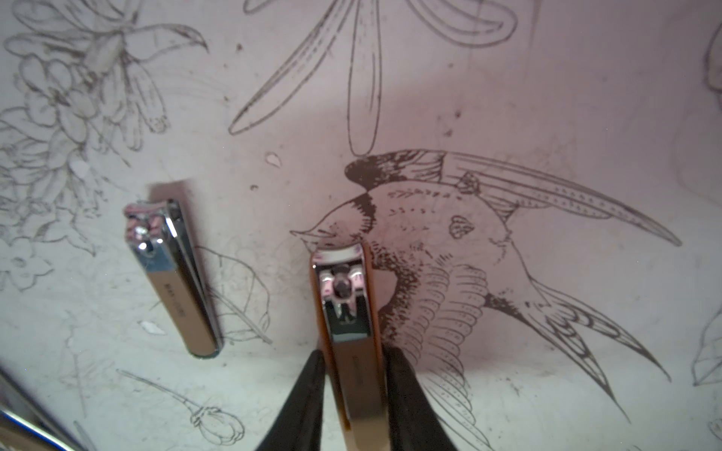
- I'd like to know which is nearer the camera: the point at (479, 428) or the point at (175, 222).
- The point at (175, 222)
- How far away from the viewer does the point at (651, 56) sit? Answer in mm. Roughly is fine.
- 67 millimetres
- Distance from camera to the point at (230, 239): does it exceed 200 millimetres? Yes or no?
- No
- The point at (80, 68) is how far from the camera? Answer in mm. Roughly is fine.
- 70 millimetres
- What's the length of the vector from the point at (651, 56) to the point at (175, 222)? Answer in mm. Roughly is fine.
- 140 millimetres
- Tell me the distance between the camera and the point at (548, 123). Answer in mm. Roughly is fine.
- 72 millimetres
